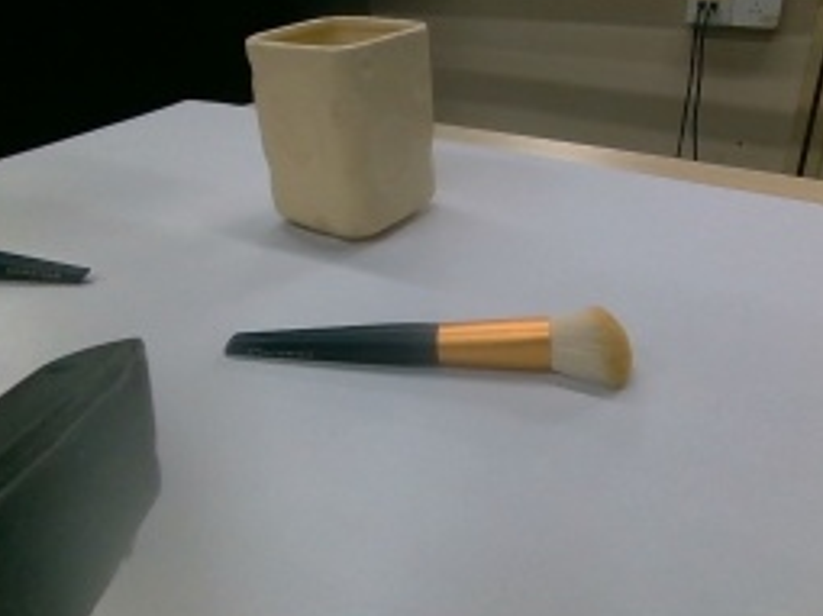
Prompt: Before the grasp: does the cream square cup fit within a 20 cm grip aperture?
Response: Yes.

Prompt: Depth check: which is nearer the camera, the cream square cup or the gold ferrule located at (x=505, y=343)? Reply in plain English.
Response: The gold ferrule is in front.

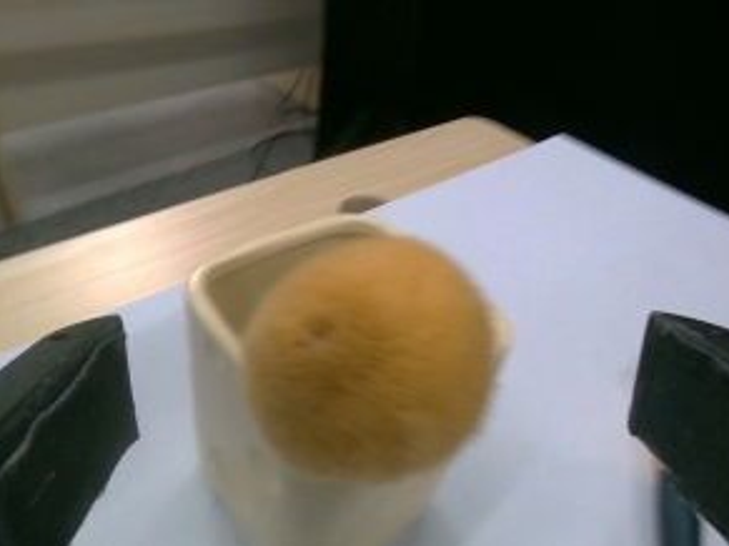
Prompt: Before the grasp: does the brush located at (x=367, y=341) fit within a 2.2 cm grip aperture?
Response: No.

